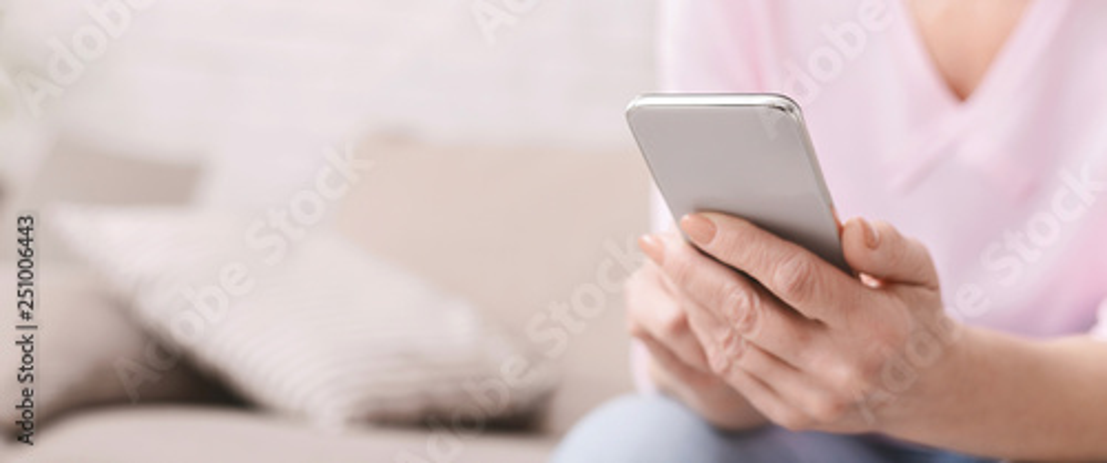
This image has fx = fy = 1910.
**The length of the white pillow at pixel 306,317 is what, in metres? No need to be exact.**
I'd say 0.43 m.

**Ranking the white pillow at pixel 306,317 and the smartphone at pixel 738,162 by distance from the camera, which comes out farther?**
The white pillow is further.

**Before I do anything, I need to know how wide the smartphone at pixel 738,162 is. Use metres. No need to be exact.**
My estimate is 0.06 m.

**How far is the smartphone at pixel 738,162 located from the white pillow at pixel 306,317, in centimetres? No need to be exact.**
About 74 cm.

